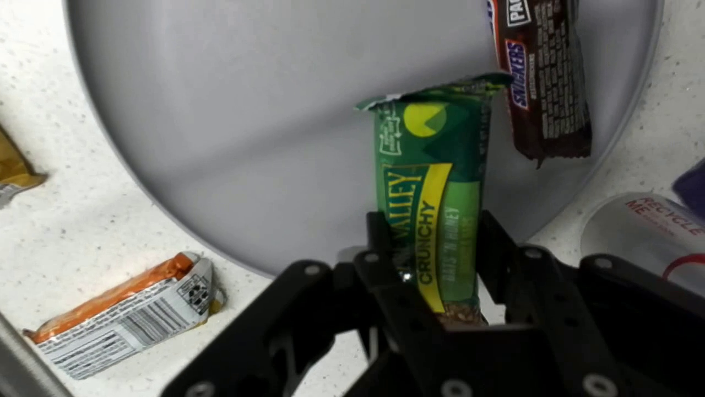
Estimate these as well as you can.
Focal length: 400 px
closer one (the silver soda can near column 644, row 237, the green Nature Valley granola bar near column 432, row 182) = The green Nature Valley granola bar.
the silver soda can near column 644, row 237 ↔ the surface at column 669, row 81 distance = 0.081 meters.
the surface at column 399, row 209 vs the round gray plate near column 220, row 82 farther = The round gray plate near column 220, row 82.
